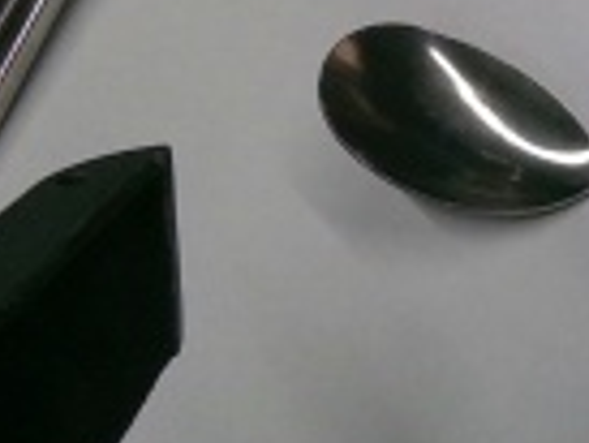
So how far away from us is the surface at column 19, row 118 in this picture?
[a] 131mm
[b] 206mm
b
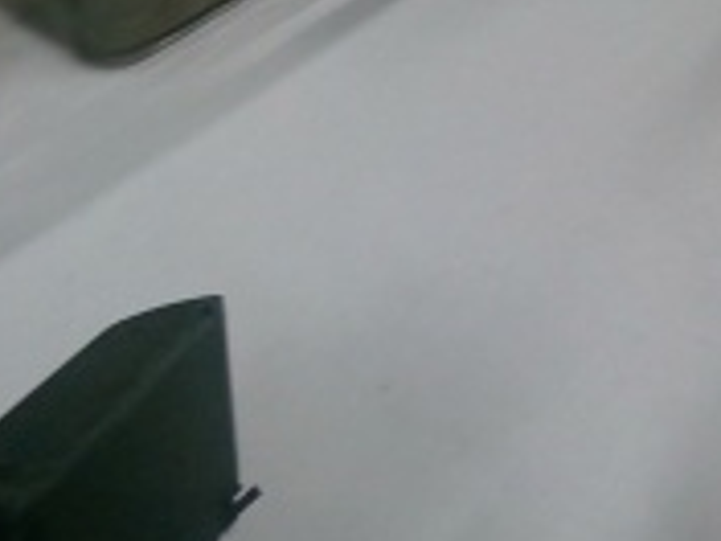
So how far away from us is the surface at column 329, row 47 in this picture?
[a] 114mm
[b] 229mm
b
